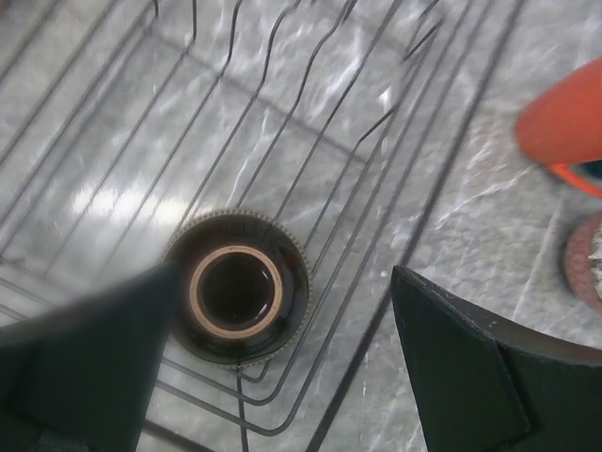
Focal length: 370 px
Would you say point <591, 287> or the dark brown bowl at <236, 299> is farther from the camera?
I think point <591, 287>.
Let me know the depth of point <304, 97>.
Its depth is about 0.321 m.
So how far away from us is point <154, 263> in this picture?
That's 0.284 m.
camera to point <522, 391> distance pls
Close to 0.061 m.
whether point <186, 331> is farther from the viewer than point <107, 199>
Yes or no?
No
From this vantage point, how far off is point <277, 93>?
The camera is 0.316 m from point <277, 93>.
